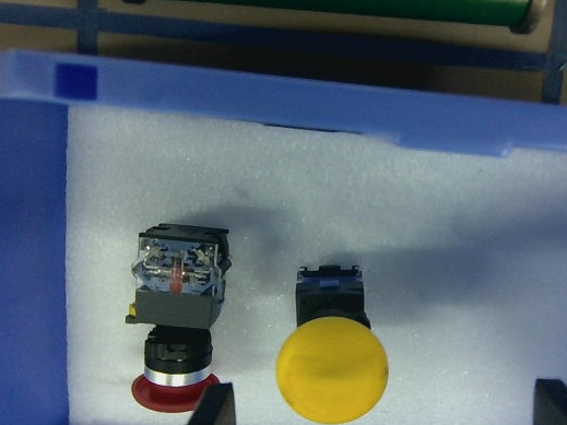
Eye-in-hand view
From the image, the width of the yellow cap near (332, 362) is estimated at four centimetres.
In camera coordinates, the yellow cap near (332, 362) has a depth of eighteen centimetres.
